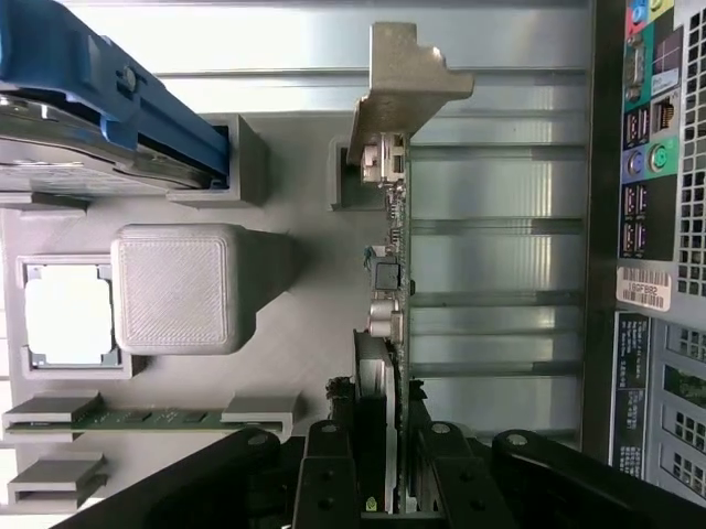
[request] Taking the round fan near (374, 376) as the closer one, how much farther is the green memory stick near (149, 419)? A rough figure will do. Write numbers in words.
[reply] Nine centimetres
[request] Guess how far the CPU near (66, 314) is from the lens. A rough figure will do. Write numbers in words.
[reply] Twenty-two centimetres
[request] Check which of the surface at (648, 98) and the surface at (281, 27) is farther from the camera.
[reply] The surface at (281, 27)
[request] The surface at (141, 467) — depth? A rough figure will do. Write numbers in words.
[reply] Twenty-four centimetres
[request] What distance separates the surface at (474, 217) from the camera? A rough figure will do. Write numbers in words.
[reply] Twenty-four centimetres
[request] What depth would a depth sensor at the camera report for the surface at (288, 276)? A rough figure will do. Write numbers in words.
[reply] Twenty-two centimetres
